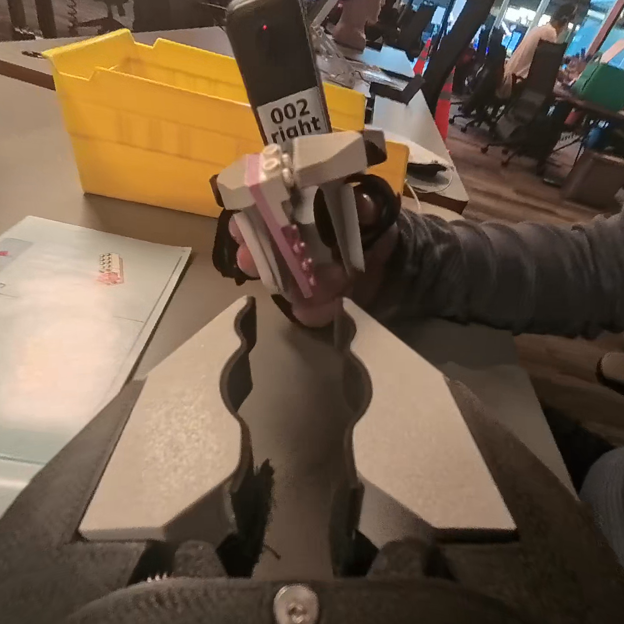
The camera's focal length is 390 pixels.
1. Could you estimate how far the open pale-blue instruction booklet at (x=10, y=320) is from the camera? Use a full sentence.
The open pale-blue instruction booklet at (x=10, y=320) sits 21.7 cm from the camera.
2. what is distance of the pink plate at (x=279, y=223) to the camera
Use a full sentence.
The estimated depth of the pink plate at (x=279, y=223) from the camera is 12.1 cm.
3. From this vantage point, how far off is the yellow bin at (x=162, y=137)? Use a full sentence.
The distance between the lens and the yellow bin at (x=162, y=137) is 32.5 cm.
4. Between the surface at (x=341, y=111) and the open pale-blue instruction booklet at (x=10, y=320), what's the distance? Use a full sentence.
Taking depth into account, the surface at (x=341, y=111) and the open pale-blue instruction booklet at (x=10, y=320) are 43.8 cm apart.
